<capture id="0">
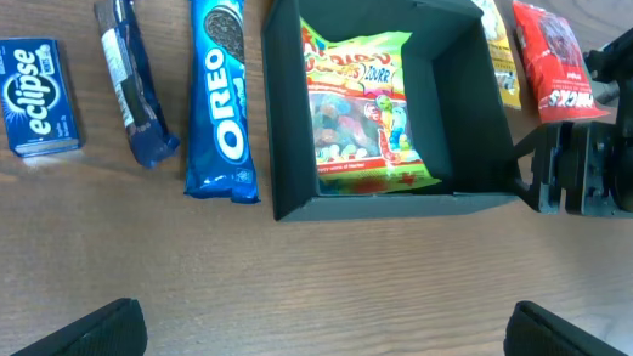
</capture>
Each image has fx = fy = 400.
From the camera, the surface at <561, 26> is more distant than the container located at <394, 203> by 23 cm.
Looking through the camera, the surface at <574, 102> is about 50 cm away.
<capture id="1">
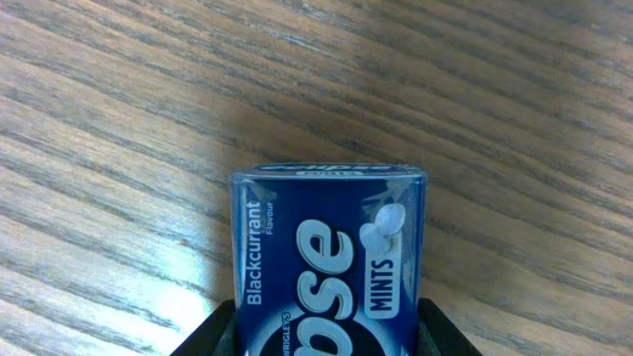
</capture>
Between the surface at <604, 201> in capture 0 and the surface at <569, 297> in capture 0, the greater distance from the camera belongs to the surface at <569, 297> in capture 0.
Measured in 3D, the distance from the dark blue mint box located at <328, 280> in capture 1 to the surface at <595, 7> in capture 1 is 9 cm.
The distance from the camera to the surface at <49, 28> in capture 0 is 30 cm.
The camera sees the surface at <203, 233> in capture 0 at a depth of 30 cm.
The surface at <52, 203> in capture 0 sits 27 cm from the camera.
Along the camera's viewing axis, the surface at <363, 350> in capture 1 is 8 cm out.
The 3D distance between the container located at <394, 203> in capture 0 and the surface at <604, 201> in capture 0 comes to 14 cm.
